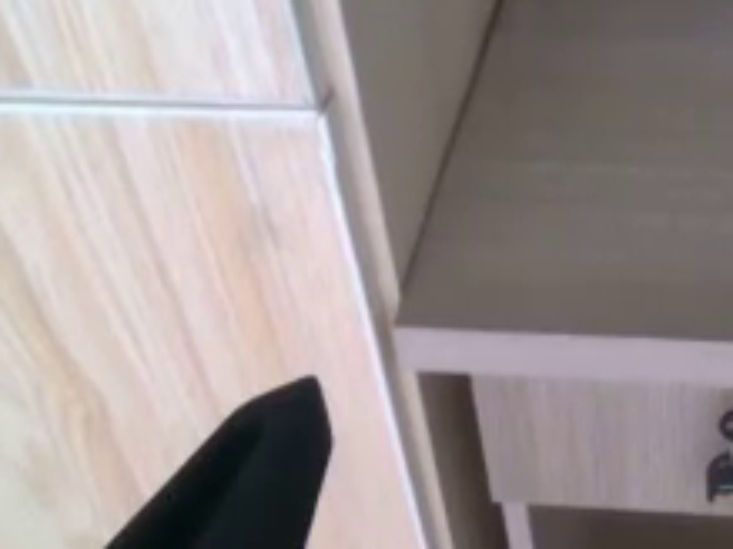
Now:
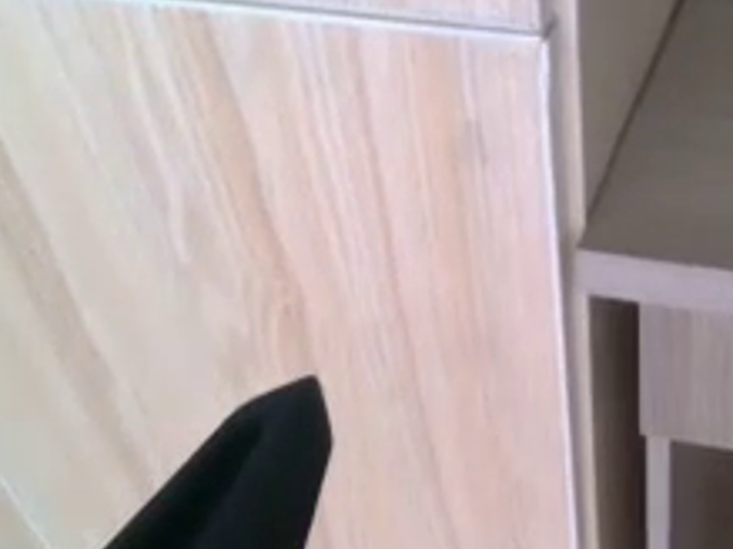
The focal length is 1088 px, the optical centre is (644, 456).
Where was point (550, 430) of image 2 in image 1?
[396, 510]
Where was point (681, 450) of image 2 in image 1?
[539, 512]
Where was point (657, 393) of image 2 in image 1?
[504, 461]
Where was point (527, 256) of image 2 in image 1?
[341, 337]
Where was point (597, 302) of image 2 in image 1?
[425, 378]
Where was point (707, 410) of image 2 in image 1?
[559, 472]
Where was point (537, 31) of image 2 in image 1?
[311, 105]
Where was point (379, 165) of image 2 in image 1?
[162, 259]
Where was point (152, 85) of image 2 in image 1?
out of view
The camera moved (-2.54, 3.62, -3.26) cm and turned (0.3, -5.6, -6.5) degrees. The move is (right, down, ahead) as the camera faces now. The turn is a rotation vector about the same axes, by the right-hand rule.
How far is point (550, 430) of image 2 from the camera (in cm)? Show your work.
In image 1: (396, 510)
Lens distortion: small
With the camera's turn undone = (396, 510) rotated by (-0.3, 5.6, 6.5) degrees = (501, 493)
Shift in y = 493 − 430 = 63 px
Pixels from centre = 493 − 456 = 37 px
Depth = (focal length × move down − pixels from centre × move ahead) / shift = (1088 × 3.62 − 37 × (-3.26)) / 63 = (3938.56 − (-120.62)) / 63 = 4059.18 / 63 = 64.4 cm
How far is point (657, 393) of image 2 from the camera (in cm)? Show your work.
In image 1: (504, 461)
Lens distortion: small
With the camera's turn undone = (504, 461) rotated by (-0.3, 5.6, 6.5) degrees = (611, 457)
Shift in y = 457 − 393 = 64 px
Pixels from centre = 457 − 456 = 1 px
Depth = (focal length × move down − pixels from centre × move ahead) / shift = (1088 × 3.62 − 1 × (-3.26)) / 64 = (3938.56 − (-3.26)) / 64 = 3941.82 / 64 = 61.6 cm
